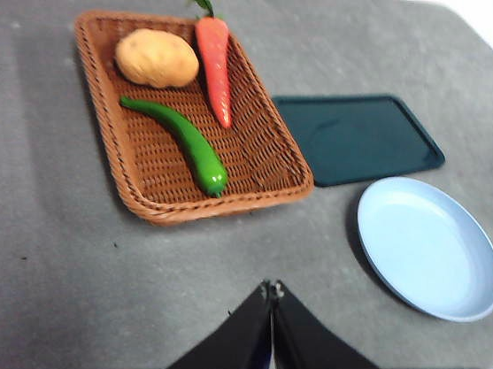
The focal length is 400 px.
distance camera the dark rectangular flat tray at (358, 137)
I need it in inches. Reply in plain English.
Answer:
The estimated depth of the dark rectangular flat tray at (358, 137) from the camera is 23.5 in.
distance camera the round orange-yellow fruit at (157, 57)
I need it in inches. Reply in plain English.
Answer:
The estimated depth of the round orange-yellow fruit at (157, 57) from the camera is 17.7 in.
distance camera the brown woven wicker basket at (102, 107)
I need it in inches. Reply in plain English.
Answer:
The estimated depth of the brown woven wicker basket at (102, 107) from the camera is 14.9 in.
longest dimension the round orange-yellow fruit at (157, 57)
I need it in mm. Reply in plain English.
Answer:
At its longest, the round orange-yellow fruit at (157, 57) measures roughly 90 mm.
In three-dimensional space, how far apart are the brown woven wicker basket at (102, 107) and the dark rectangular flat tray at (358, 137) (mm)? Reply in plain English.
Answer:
A straight line from the brown woven wicker basket at (102, 107) to the dark rectangular flat tray at (358, 137) would be 361 mm long.
